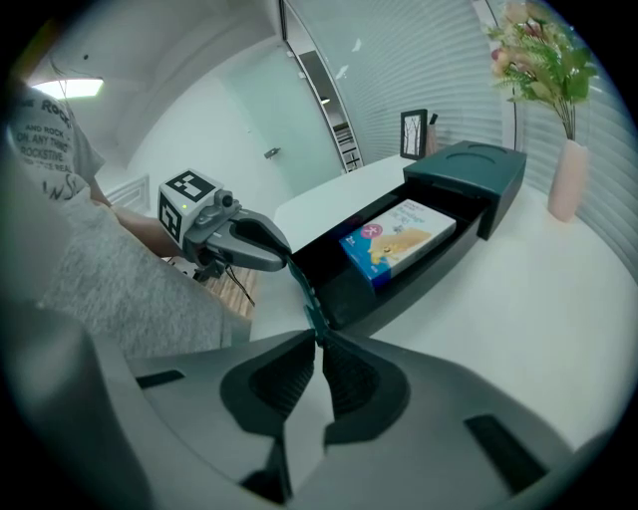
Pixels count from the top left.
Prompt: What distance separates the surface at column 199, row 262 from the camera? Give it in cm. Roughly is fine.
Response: 17 centimeters

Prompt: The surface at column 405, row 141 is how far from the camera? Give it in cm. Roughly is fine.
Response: 39 centimeters

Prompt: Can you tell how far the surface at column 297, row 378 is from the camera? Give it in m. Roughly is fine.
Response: 0.08 meters

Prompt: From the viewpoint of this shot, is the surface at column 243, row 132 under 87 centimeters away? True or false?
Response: false

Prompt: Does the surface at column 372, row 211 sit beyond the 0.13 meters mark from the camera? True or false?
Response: true

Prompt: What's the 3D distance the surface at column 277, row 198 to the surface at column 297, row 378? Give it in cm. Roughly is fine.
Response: 236 centimeters

